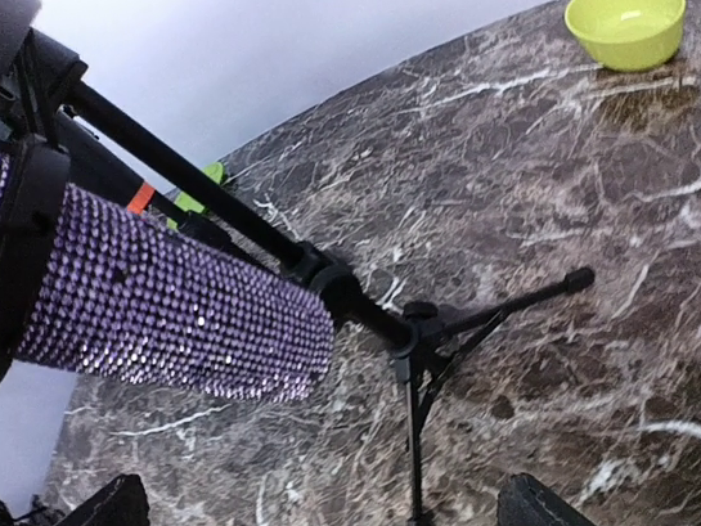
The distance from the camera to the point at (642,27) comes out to 30.9 cm.
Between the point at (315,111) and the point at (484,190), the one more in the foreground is the point at (484,190).
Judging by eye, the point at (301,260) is 18.5 cm from the camera.
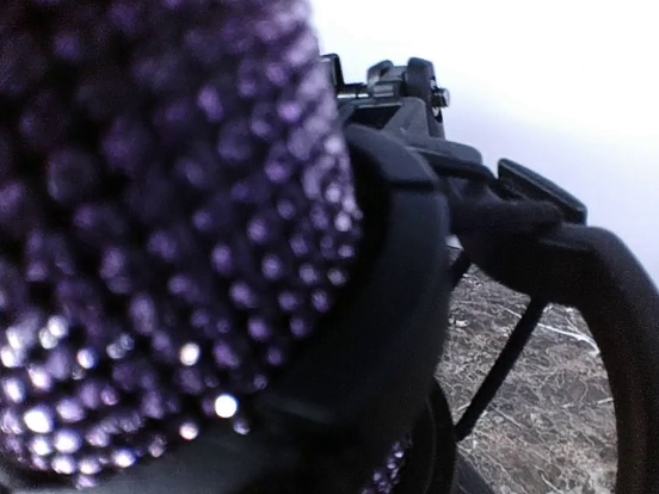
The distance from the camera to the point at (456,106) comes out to 56.9 cm.
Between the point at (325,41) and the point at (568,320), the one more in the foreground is the point at (568,320).
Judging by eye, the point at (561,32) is 41.8 cm from the camera.
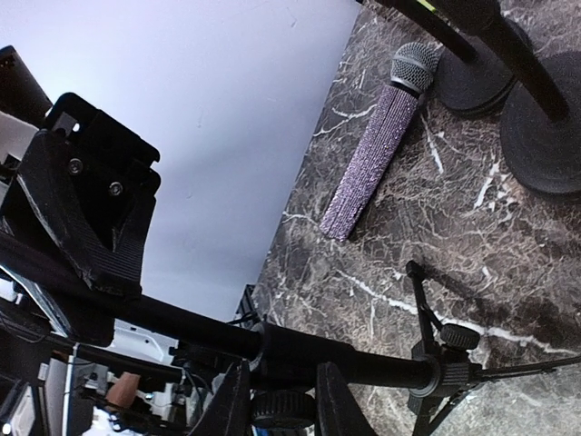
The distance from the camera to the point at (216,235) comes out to 64.3 cm.
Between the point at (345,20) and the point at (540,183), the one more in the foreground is the point at (540,183).
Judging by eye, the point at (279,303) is 49.8 cm from the camera.
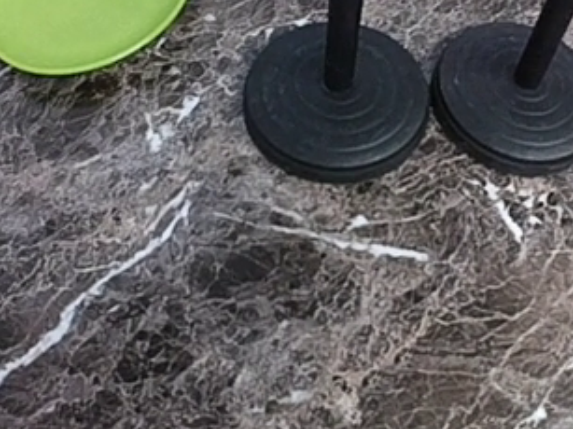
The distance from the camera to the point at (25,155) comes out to 36.7 cm.
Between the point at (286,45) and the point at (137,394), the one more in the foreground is the point at (137,394).
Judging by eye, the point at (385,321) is 31.9 cm from the camera.
